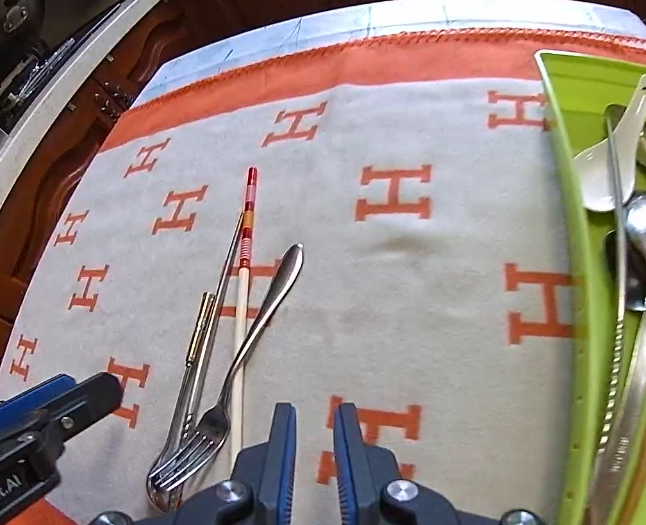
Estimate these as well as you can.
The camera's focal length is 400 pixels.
Operator: The green tray located at (562, 141) — depth? In centimeters, please.
Robot: 16.7 cm
Operator: The surface at (305, 313) — depth? In centimeters, please.
Robot: 21.5 cm
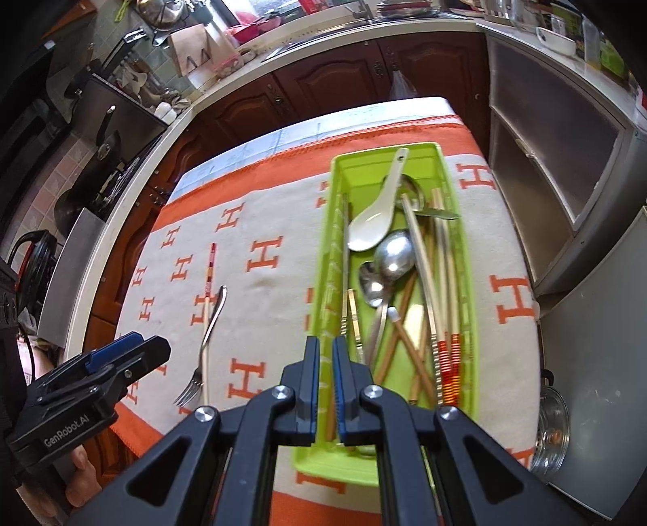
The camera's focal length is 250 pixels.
Operator: The surface at (387, 208) — depth? In centimeters, please.
Robot: 23.2 cm
Operator: The surface at (419, 412) — depth? In centimeters, please.
Robot: 7.0 cm
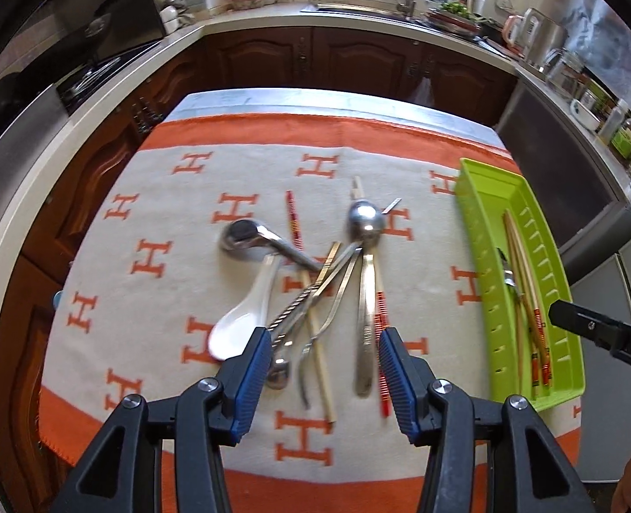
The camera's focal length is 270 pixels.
Operator: The white ceramic spoon located at (243, 317) — depth? In centimeters, please.
Robot: 22.1 cm
Operator: The red-banded chopstick located at (382, 310) — depth? In centimeters, please.
Robot: 23.0 cm
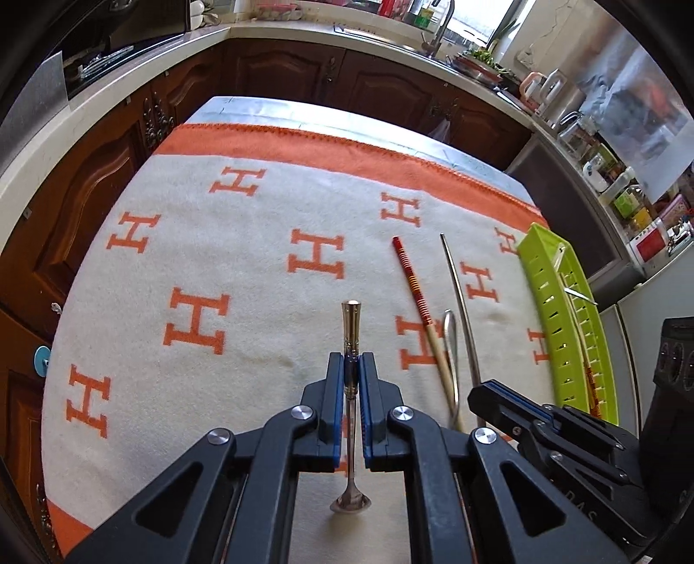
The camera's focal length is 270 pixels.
Operator: The orange-and-cream blanket located at (217, 243) — depth? In centimeters, please.
Robot: 19.7 cm
Operator: The surface at (487, 209) — depth? In centimeters, please.
Robot: 34.1 cm
